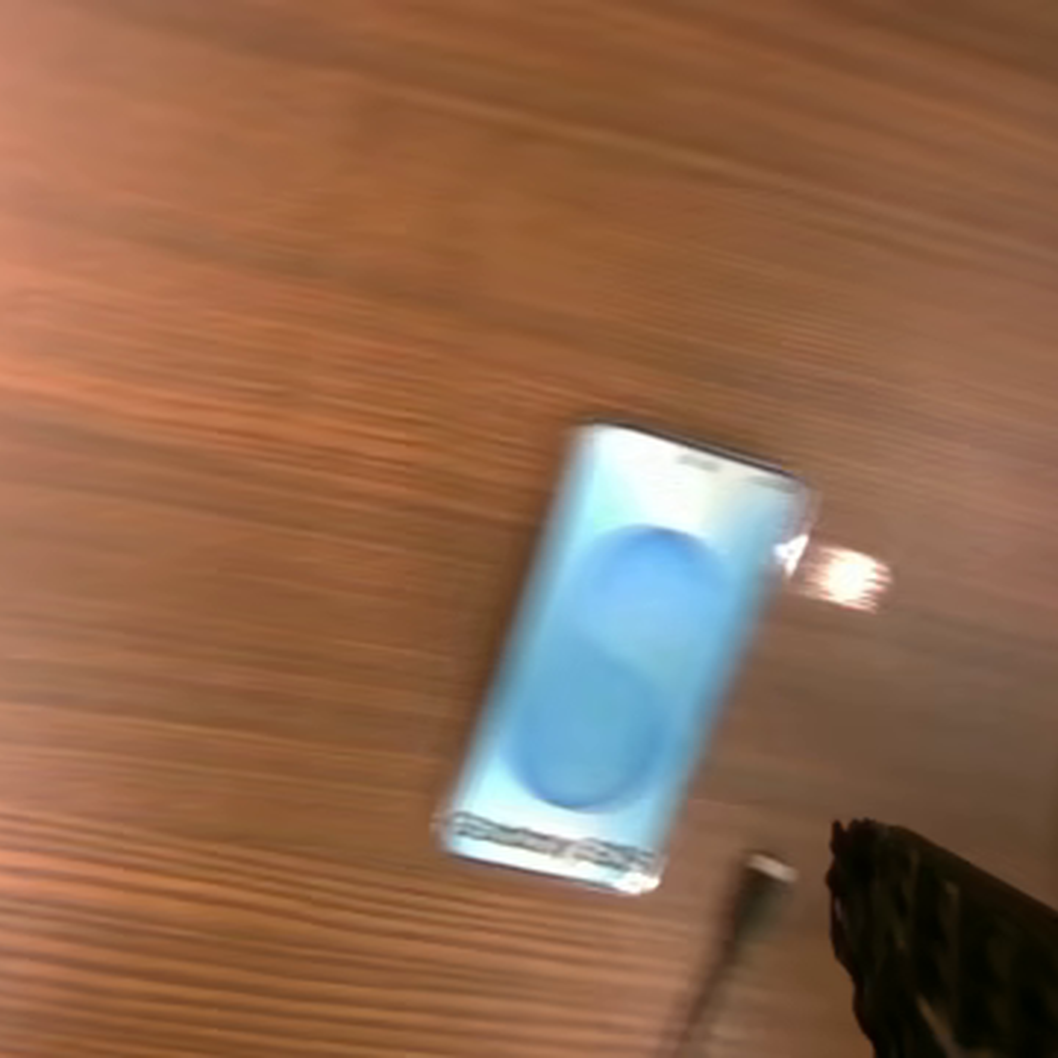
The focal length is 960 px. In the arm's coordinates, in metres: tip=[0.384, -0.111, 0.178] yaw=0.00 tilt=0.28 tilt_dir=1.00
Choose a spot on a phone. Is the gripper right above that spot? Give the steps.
Phone: at (677, 533)
Spot straight below the gripper: (305, 505)
Gap right in the picture ≈ 0.113 m
Gap up in the picture ≈ -0.010 m
Picture right, in the arm's axes = (cos(yaw), sin(yaw)) = (cos(0.00), sin(0.00)) = (1.000, 0.000)
Picture up, in the arm's axes = (-sin(yaw), cos(yaw)) = (0.000, 1.000)
Move = gap right × picture right + gap up × picture up = 0.113 × (1.000, 0.000) + (-0.010) × (0.000, 1.000) = (0.113, -0.010) m
New position = tip + move = (0.384, -0.111) + (0.113, -0.010) = (0.497, -0.121) m
Length of the move = √(0.113² + (-0.010)²) = 0.113 m
Lined up (within 0.02 m)? 0.113 ≥ 0.02, so no
